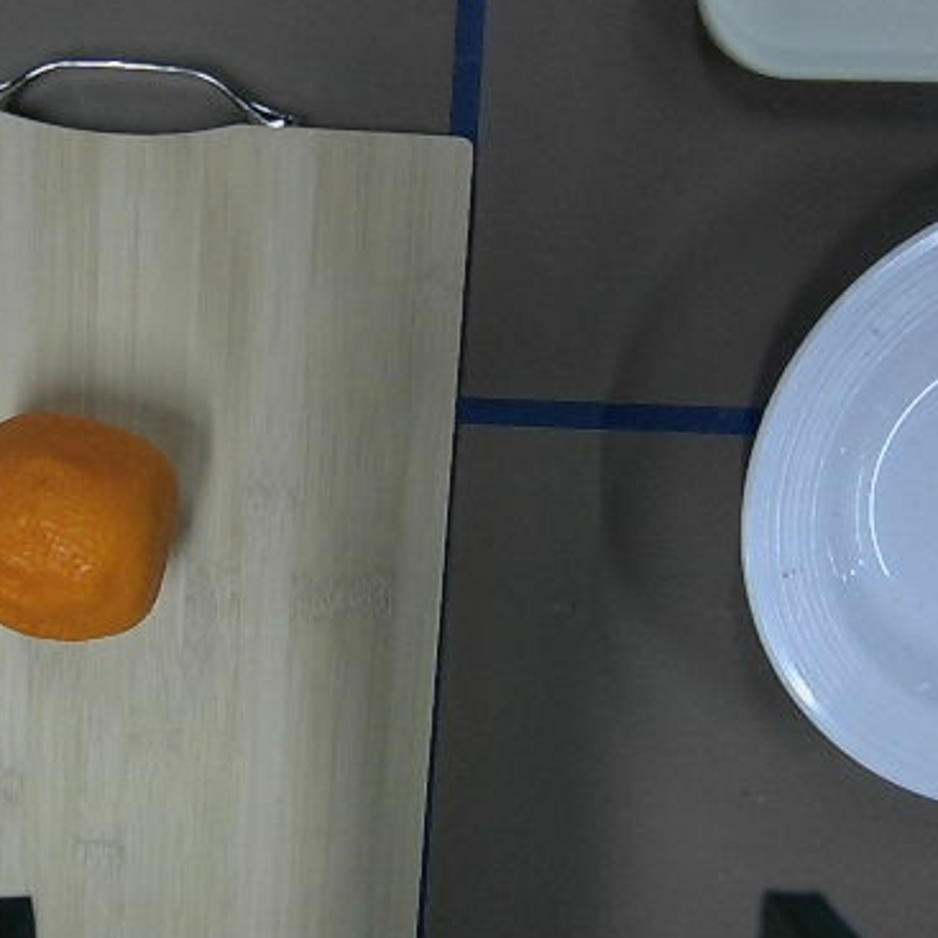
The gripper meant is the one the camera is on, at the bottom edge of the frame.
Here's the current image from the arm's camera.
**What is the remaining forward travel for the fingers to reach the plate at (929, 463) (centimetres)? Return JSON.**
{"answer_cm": 27.1}

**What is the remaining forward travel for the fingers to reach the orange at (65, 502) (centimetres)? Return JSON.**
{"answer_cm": 20.6}

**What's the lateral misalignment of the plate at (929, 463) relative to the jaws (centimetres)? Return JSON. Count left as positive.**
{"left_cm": -21.6}

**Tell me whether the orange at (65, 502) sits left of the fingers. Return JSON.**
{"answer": true}

